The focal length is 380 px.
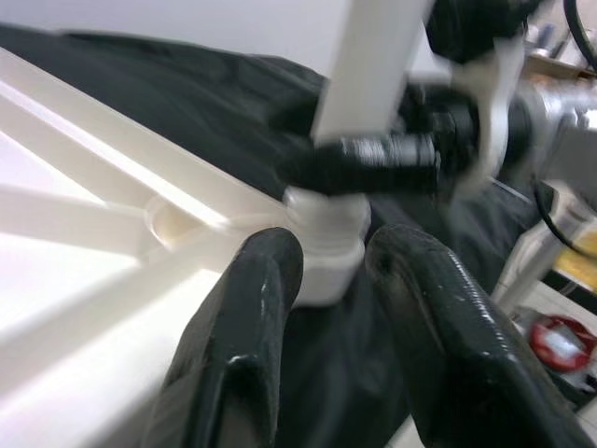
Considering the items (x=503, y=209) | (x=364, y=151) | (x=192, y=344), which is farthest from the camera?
(x=503, y=209)

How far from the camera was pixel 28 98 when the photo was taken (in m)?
0.293

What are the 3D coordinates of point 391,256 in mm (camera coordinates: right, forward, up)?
(20, 82, -7)

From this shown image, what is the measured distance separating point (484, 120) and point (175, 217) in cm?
16.8

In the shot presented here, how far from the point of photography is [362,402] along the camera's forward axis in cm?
17.2

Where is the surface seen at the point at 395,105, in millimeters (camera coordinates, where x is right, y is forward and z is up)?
(48, 191, 59)

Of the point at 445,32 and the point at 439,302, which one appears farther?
the point at 445,32

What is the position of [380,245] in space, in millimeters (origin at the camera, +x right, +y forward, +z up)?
(19, 90, -5)

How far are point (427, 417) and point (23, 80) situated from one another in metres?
0.374

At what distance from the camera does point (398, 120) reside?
0.649 feet

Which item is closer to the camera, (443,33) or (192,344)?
(192,344)

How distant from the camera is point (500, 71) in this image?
0.583ft

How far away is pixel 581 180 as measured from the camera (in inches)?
8.94

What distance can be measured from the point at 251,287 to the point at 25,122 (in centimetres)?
28.3

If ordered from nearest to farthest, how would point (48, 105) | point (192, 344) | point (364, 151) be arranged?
1. point (192, 344)
2. point (364, 151)
3. point (48, 105)

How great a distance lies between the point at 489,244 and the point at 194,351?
33.1 cm

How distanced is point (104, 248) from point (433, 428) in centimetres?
18.5

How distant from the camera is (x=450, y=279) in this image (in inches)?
2.64

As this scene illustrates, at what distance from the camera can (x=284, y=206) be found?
223 mm

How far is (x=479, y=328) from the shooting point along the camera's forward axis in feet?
0.193

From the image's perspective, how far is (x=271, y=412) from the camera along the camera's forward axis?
0.063 meters

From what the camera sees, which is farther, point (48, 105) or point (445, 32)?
point (48, 105)
